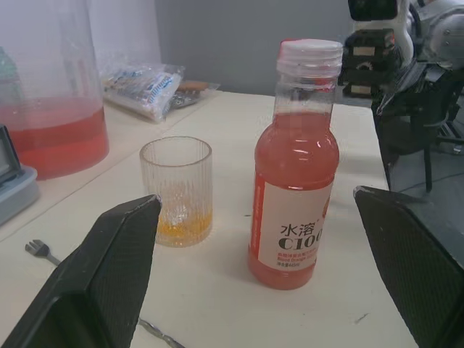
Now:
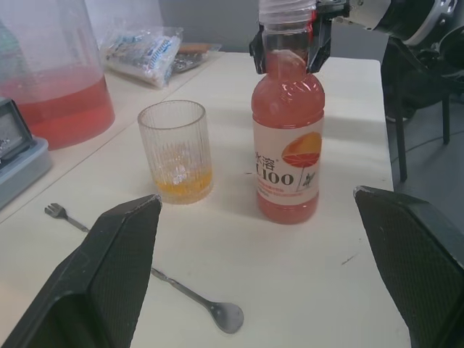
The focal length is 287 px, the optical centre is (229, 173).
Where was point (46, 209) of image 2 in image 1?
[27, 245]
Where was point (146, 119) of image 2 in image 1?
[148, 154]
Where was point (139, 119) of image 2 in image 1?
[141, 154]
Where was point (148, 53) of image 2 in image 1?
[148, 87]
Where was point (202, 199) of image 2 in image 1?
[200, 241]
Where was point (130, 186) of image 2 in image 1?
hidden
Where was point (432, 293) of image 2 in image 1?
on the gripper
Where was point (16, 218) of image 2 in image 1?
out of view
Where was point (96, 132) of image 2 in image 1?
[89, 163]
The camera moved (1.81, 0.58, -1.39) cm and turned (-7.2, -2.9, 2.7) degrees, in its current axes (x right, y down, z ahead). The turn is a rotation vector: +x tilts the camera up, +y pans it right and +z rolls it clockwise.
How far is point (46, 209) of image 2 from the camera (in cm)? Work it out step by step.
Match in image 1: (27, 245)
Lens distortion: small
Without the rotation = (27, 245) rotated by (7.2, 2.9, -2.7) degrees = (55, 214)
Shift in x = 55 - 46 = 9 px, too small to triangulate
Depth by eye ≈ 31.8 cm
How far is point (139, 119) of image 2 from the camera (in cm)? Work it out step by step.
Match in image 1: (141, 154)
Lens distortion: small
Without the rotation = (141, 154) rotated by (7.2, 2.9, -2.7) degrees = (154, 122)
Shift in x = 154 - 139 = 15 px
Pixels from centre = 154 - 229 = -75 px
Depth = (focal length × move right - pixels from centre × move ahead) / shift = (287 × 1.81 - (-75) × (-1.39)) / 15 = (519.47 - 104.25) / 15 = 415.22 / 15 = 27.7 cm
